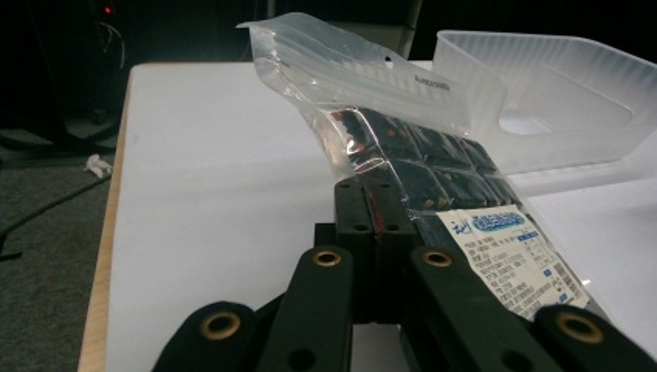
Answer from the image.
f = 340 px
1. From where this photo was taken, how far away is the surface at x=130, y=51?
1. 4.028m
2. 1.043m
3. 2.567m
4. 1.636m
4
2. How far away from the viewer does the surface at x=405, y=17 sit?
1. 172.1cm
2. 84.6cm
1
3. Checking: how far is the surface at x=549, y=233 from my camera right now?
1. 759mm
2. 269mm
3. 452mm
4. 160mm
2
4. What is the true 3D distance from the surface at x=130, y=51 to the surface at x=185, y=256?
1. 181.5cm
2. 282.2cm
1
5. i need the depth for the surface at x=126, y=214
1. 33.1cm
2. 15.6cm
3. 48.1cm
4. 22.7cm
4
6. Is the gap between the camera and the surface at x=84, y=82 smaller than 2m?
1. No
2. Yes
2
